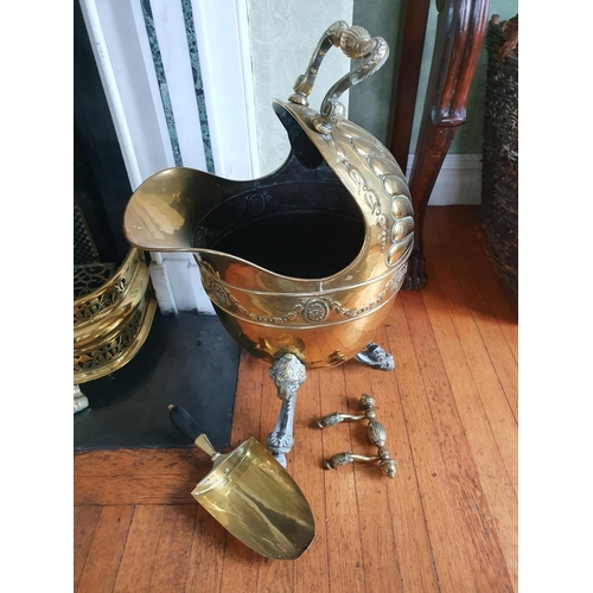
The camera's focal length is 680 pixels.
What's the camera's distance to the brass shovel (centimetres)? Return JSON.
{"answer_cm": 85.2}
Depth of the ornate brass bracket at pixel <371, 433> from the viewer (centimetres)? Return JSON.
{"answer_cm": 91.3}
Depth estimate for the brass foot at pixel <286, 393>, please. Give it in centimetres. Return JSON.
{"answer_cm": 81.5}
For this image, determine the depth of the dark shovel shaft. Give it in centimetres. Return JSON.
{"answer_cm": 88.7}
